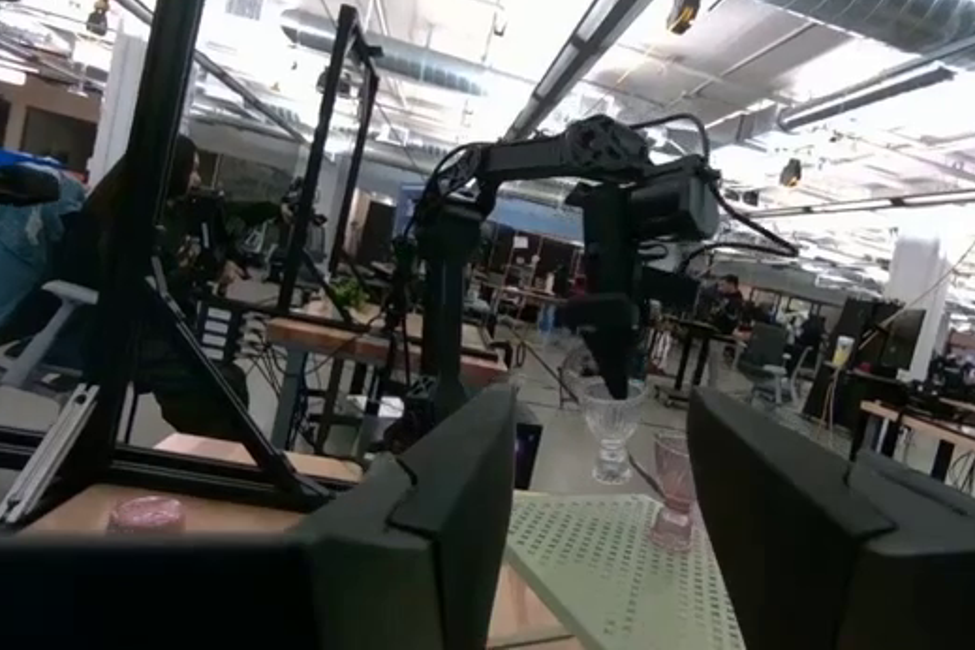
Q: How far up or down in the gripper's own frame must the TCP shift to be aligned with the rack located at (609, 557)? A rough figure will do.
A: 29 centimeters down
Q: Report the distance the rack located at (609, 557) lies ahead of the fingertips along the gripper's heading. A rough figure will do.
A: Approx. 28 centimeters
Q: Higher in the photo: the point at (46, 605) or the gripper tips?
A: The gripper tips
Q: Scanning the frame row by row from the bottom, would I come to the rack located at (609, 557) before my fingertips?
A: Yes
